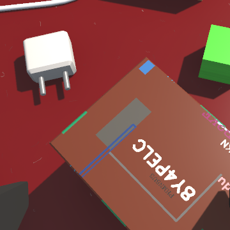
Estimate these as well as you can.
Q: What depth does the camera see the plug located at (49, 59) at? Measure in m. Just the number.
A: 0.285
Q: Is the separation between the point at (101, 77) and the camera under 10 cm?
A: No
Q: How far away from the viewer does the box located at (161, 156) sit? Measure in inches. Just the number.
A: 7.3
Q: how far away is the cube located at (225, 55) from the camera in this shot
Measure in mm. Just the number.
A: 262
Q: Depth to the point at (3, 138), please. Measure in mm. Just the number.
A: 289
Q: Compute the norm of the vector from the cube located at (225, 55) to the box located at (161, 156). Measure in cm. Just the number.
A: 11.3
